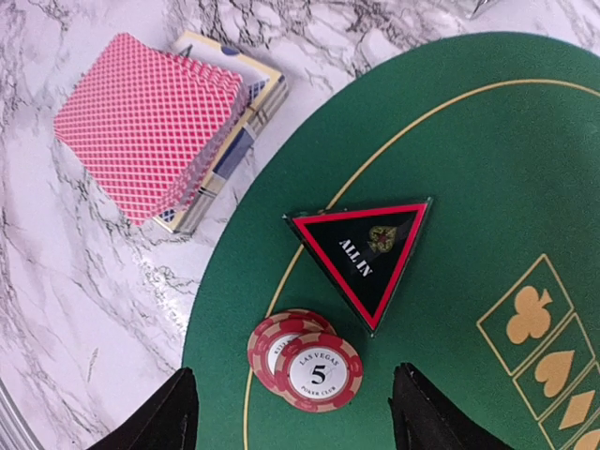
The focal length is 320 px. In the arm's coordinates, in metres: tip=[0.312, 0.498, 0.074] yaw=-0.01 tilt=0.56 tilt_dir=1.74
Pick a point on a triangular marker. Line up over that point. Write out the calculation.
Triangular marker: at (363, 247)
Spot straight below the gripper: (305, 349)
Gap right in the image ≈ 0.026 m
Gap up in the image ≈ 0.044 m
Image right, in the arm's axes = (cos(yaw), sin(yaw)) = (cos(-0.01), sin(-0.01)) = (1.000, -0.010)
Image up, in the arm's axes = (-sin(yaw), cos(yaw)) = (0.010, 1.000)
Move = gap right · image right + gap up · image up = 0.026 · (1.000, -0.010) + 0.044 · (0.010, 1.000) = (0.026, 0.044) m
Target = tip + move = (0.312, 0.498) + (0.026, 0.044) = (0.338, 0.542) m
Length of the move = √(0.026² + 0.044²) = 0.051 m
Already lined up (within 0.02 m)? 0.051 ≥ 0.02, so no
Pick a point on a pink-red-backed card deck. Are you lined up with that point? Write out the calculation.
Pink-red-backed card deck: at (146, 121)
Spot straight below the gripper: (305, 349)
Gap right in the image ≈ -0.066 m
Gap up in the image ≈ 0.099 m
Image right, in the arm's axes = (cos(yaw), sin(yaw)) = (cos(-0.01), sin(-0.01)) = (1.000, -0.010)
Image up, in the arm's axes = (-sin(yaw), cos(yaw)) = (0.010, 1.000)
Move = gap right · image right + gap up · image up = -0.066 · (1.000, -0.010) + 0.099 · (0.010, 1.000) = (-0.065, 0.100) m
Target = tip + move = (0.312, 0.498) + (-0.065, 0.100) = (0.247, 0.598) m
Length of the move = √((-0.065)² + 0.100²) = 0.119 m
Lined up (within 0.02 m)? 0.119 ≥ 0.02, so no
